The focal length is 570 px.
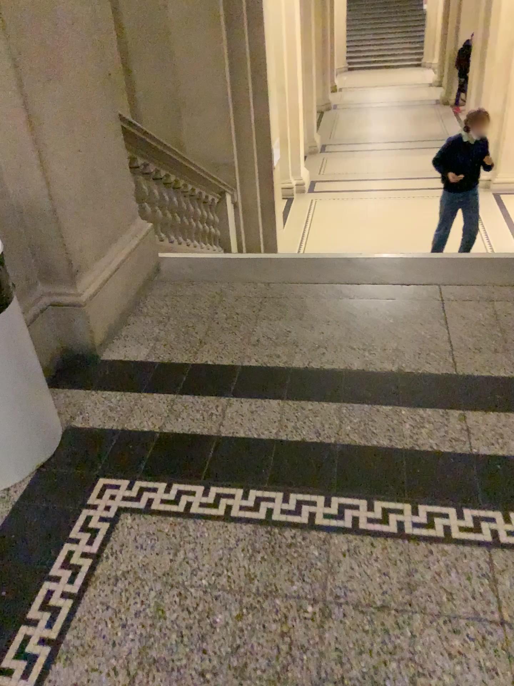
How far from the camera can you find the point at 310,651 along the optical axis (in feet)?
4.17

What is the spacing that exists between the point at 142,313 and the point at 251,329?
0.55 m

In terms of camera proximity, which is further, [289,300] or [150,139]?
[150,139]

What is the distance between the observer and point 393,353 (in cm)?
220

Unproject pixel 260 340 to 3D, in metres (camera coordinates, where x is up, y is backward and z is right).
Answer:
(-0.02, -2.36, 0.02)

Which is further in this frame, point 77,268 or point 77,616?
point 77,268

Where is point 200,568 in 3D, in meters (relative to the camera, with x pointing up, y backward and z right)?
(-0.60, -1.47, -0.14)

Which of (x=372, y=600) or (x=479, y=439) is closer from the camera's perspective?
(x=372, y=600)

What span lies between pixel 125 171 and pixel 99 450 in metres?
1.39

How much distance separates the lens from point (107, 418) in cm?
201

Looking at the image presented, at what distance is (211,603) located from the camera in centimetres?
138

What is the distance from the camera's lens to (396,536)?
1506 mm

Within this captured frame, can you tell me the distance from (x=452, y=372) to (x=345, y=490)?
0.69 m

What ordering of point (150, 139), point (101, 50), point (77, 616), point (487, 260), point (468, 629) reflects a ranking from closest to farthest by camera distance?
point (468, 629) < point (77, 616) < point (101, 50) < point (487, 260) < point (150, 139)

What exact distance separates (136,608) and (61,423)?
82cm

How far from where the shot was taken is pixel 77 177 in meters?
2.19

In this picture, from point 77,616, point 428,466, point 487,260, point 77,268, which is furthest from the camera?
point 487,260

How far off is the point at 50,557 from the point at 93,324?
1.06 m

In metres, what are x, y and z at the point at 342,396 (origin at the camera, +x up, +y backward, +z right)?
(-0.22, -2.01, 0.31)

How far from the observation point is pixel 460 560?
143 cm

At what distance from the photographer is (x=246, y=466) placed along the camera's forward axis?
1768 millimetres

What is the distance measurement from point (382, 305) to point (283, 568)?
4.56 feet

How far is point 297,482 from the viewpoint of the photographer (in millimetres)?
1691
